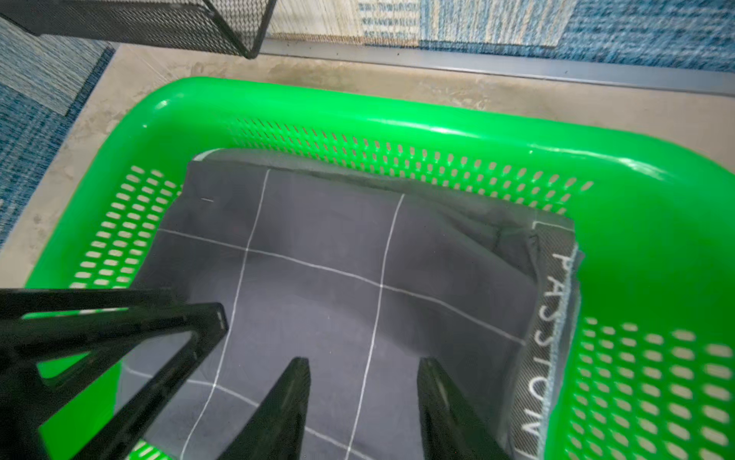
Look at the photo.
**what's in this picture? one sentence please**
a dark grey cloth with thin white grid lines and lettering along one edge lies in a bright green plastic basket, with black gripper fingers reaching in from the bottom.

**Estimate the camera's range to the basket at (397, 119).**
around 0.142 m

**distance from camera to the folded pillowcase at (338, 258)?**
around 0.162 m

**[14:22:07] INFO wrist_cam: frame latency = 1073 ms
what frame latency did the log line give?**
1073 ms

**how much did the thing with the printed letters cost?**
can't tell from the photo

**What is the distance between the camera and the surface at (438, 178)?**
around 0.163 m

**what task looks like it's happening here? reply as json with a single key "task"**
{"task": "picking up or placing a folded cloth in a basket"}

